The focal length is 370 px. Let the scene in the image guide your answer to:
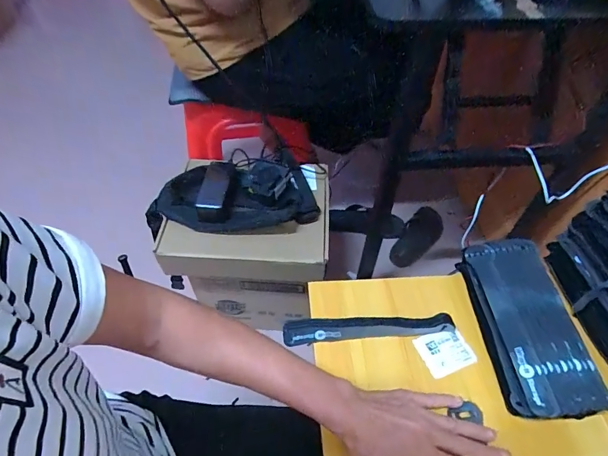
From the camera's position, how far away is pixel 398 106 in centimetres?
91.3

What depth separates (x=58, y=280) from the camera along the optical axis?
25.4 cm

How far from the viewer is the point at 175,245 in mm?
705

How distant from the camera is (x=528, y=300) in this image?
0.436 metres

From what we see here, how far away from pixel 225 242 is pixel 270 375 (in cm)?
40.4

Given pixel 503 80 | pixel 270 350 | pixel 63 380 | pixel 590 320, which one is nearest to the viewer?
pixel 63 380

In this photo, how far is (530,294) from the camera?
1.443 ft

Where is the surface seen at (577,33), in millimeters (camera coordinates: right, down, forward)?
(395, -280, 537)

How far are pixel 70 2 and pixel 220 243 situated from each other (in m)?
0.556

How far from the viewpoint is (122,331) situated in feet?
1.059

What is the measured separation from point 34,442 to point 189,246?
1.678ft

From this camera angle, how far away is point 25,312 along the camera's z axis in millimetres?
228

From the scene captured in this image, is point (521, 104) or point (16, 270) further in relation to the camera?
point (521, 104)

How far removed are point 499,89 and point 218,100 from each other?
0.573m

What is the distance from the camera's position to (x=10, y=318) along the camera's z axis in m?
0.213

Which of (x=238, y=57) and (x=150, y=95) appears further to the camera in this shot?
(x=150, y=95)

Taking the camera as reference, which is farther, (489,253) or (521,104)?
(521,104)

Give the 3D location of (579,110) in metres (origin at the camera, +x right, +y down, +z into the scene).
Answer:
(0.472, -0.201, 0.637)

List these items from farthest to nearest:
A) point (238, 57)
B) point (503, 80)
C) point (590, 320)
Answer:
1. point (238, 57)
2. point (503, 80)
3. point (590, 320)

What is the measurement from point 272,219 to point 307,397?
0.447 m

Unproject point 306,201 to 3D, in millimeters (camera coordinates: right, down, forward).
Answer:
(6, -54, 769)

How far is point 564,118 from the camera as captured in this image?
64.7cm

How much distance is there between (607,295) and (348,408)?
0.319 m
